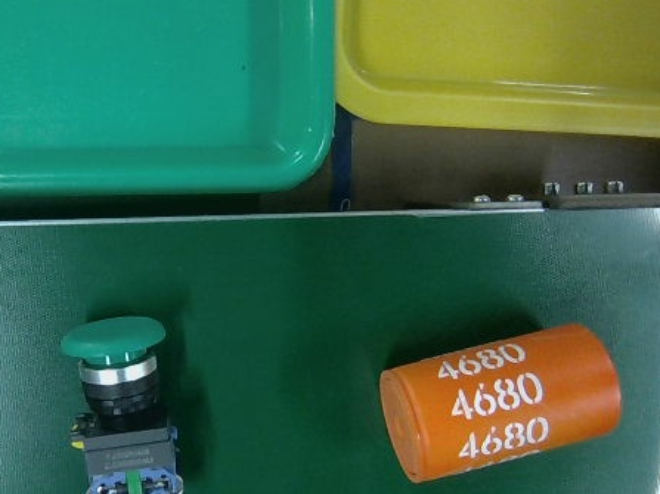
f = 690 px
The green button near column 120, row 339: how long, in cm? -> 3.9 centimeters.
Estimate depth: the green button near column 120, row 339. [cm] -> 25.5 centimeters.
